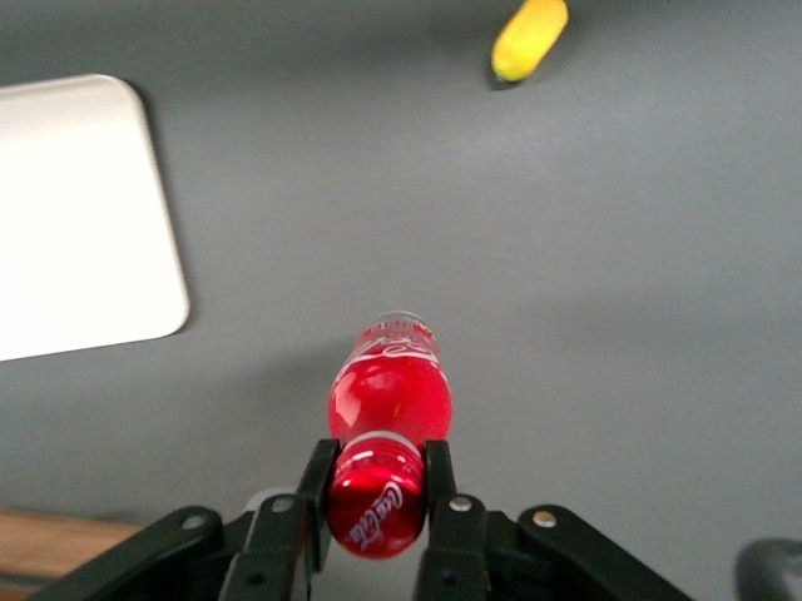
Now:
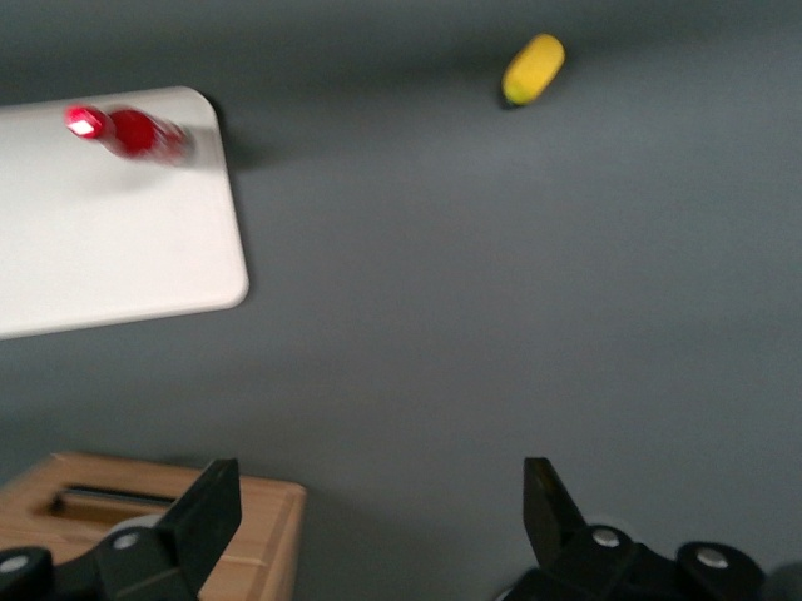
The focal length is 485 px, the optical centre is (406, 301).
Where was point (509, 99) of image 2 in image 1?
[500, 75]
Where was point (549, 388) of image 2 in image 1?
[559, 428]
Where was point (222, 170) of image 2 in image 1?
[152, 172]
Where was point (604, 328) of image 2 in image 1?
[626, 355]
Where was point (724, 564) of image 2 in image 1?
on the gripper
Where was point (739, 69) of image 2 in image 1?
[796, 28]
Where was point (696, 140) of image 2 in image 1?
[738, 121]
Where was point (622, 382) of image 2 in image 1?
[648, 420]
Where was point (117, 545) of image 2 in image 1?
on the gripper
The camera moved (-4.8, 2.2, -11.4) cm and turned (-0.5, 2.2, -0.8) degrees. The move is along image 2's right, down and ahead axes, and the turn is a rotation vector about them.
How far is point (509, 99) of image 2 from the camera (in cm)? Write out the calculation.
In image 1: (500, 75)
Lens distortion: small
Without the rotation = (500, 75) rotated by (0.5, -2.2, 0.8) degrees = (484, 73)
Parallax in y = 73 - 99 = -26 px
Pixels from centre = 73 - 301 = -228 px
Depth = (focal length * move down - pixels from centre * move ahead) / parallax = (485 * 2.2 - (-228) * (-11.4)) / (-26) = (1067 - 2599.2) / (-26) = -1532.2 / (-26) = 58.9 cm
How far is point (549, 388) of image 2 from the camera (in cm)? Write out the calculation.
In image 1: (559, 428)
Lens distortion: small
Without the rotation = (559, 428) rotated by (0.5, -2.2, 0.8) degrees = (537, 424)
Parallax in y = 424 - 388 = 36 px
Pixels from centre = 424 - 301 = 123 px
Depth = (focal length * move down - pixels from centre * move ahead) / parallax = (485 * 2.2 - 123 * (-11.4)) / 36 = (1067 - (-1402.2)) / 36 = 2469.2 / 36 = 68.6 cm
